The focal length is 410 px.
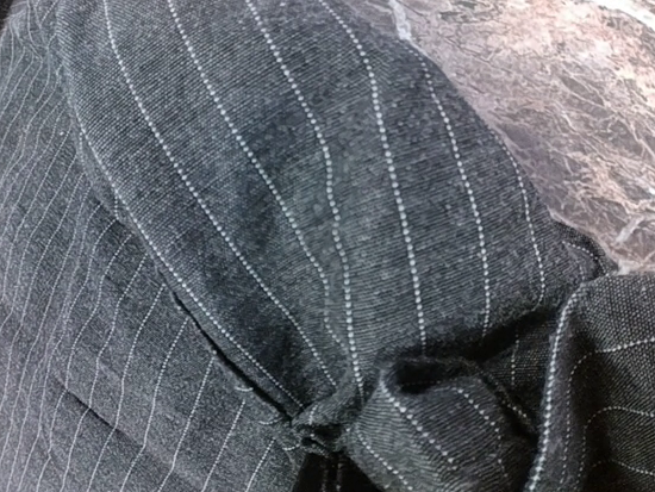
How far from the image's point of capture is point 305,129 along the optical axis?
0.080 m

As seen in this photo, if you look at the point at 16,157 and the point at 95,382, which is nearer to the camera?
the point at 95,382

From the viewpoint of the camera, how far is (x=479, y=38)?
109 mm

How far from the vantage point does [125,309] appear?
118mm

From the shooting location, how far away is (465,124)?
0.071 m

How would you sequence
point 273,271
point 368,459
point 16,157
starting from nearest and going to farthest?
point 368,459, point 273,271, point 16,157

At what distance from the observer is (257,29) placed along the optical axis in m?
0.078

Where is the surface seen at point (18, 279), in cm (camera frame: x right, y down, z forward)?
(-13.0, 1.4, 13.7)

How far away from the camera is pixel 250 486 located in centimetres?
9.7

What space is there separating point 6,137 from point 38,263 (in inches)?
3.37

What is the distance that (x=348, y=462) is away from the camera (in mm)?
76

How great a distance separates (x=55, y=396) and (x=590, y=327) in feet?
0.529

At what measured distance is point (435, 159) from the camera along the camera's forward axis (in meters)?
0.071

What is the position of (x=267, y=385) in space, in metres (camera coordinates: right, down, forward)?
(-0.015, 0.034, 0.096)

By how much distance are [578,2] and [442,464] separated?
0.141 metres

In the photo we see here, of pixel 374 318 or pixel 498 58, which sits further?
pixel 498 58

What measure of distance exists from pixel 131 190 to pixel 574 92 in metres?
0.122

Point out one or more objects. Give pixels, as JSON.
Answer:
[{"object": "cloth", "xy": [318, 195]}]
